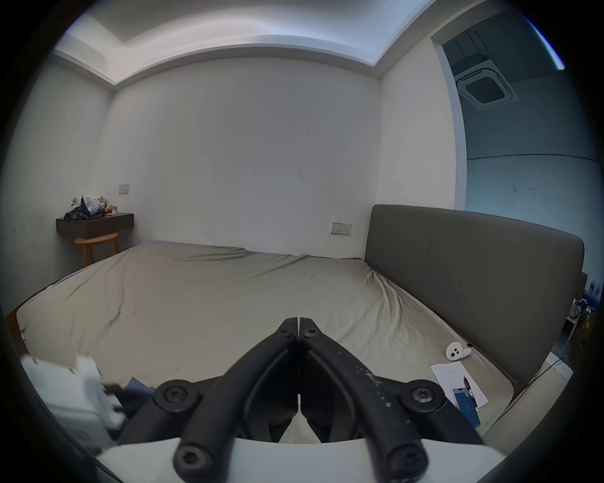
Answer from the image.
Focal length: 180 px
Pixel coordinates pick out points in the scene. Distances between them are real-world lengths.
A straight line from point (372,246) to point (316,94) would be 1.42 m long.
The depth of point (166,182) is 1.23 m.
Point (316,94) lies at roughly 1.22 m from the camera.
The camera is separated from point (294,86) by 1.18 m.
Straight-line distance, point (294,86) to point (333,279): 1.62 m.
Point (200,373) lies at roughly 0.32 m from the camera.
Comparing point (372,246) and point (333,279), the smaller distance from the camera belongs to point (333,279).
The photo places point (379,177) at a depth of 1.41 m.
